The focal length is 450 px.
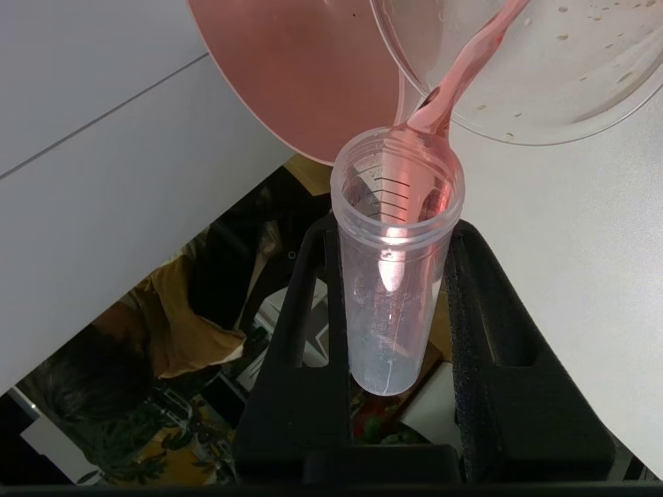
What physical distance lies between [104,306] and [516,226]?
0.608 metres

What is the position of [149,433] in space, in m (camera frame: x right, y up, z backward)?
(-1.300, -1.332, -3.265)

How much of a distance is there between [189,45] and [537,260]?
0.339 metres

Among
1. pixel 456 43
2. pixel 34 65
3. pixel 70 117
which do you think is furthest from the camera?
pixel 70 117

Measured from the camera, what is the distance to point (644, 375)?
1.001ft

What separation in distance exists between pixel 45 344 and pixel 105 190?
290 mm

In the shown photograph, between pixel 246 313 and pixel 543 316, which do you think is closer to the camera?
pixel 543 316

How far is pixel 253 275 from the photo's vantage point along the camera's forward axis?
1160 mm

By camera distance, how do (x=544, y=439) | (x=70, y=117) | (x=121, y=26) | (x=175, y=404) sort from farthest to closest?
1. (x=175, y=404)
2. (x=70, y=117)
3. (x=121, y=26)
4. (x=544, y=439)

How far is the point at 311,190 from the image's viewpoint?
133.9 cm

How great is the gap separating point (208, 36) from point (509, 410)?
0.262 meters

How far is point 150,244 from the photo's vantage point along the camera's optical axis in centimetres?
64.5

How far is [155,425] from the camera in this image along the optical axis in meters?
3.233

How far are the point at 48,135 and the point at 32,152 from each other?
0.058 feet

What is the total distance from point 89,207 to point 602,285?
461 millimetres

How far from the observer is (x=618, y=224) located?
9.45 inches

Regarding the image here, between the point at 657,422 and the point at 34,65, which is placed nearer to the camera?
the point at 34,65

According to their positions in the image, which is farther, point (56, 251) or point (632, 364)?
point (56, 251)

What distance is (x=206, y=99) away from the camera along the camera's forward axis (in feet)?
1.576

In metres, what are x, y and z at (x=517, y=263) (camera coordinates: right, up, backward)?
(0.139, -0.011, -0.323)

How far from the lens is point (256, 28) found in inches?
10.62

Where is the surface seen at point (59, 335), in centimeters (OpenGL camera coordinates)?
(-37.2, -12.0, -62.7)

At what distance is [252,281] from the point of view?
1160 mm
